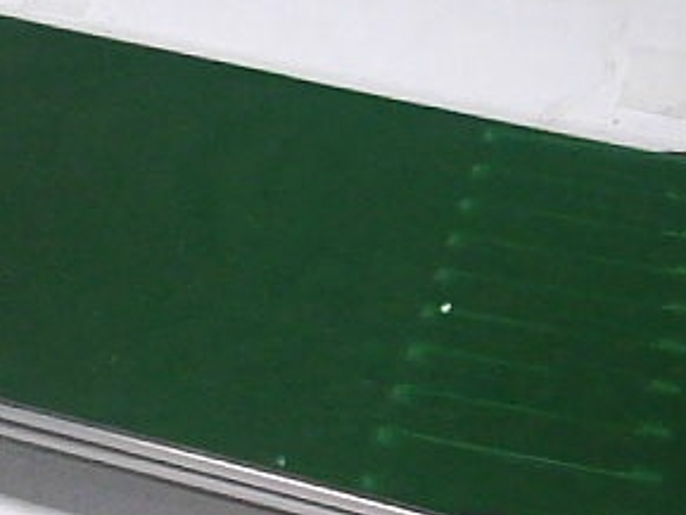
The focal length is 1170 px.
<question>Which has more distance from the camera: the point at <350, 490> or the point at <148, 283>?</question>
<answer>the point at <148, 283></answer>
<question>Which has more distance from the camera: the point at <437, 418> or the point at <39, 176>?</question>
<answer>the point at <39, 176></answer>
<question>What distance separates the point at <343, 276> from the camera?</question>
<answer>14.3 inches</answer>
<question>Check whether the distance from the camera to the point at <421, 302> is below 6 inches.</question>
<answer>no</answer>
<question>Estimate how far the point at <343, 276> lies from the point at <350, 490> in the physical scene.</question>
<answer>2.9 inches</answer>
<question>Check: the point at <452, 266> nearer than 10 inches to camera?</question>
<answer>no</answer>
